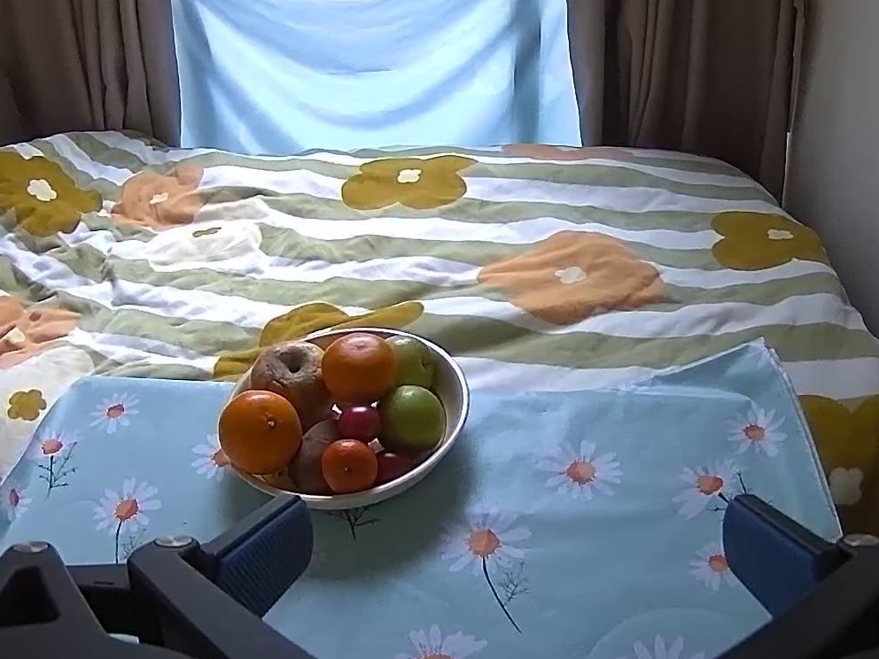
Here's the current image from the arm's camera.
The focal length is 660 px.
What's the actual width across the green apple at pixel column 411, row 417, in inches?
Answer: Best guess: 2 in.
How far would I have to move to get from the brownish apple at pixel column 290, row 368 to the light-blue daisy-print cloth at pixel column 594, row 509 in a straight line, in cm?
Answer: I get 26 cm.
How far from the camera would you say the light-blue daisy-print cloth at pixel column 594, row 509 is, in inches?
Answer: About 18 in from the camera.
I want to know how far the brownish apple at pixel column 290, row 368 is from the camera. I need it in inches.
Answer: 20 in, roughly.
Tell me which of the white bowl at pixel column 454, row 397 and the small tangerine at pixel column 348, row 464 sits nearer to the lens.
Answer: The small tangerine, I think.
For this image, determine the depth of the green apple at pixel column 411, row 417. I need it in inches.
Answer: Estimated at 19 in.
